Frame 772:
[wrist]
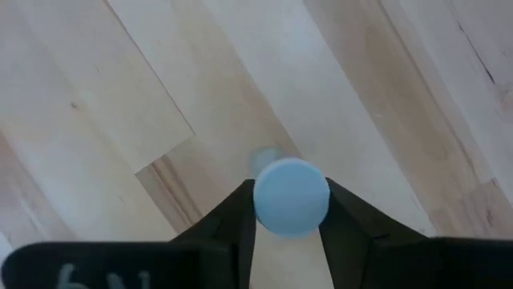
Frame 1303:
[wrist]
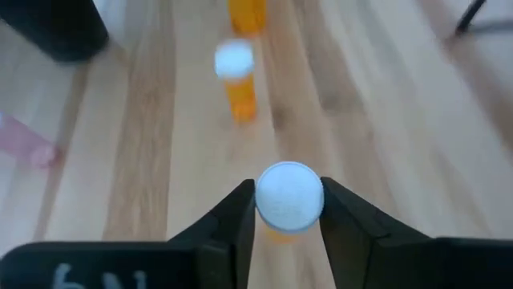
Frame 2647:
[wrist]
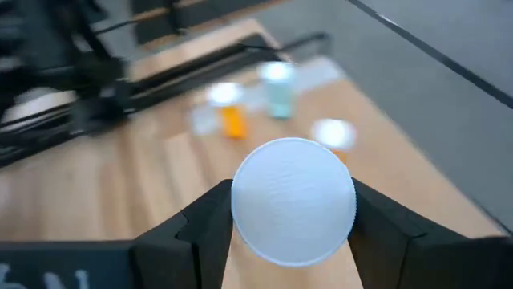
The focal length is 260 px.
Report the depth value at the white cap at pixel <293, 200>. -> 9.2 centimeters.
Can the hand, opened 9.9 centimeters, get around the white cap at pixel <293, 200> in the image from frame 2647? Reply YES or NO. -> YES.
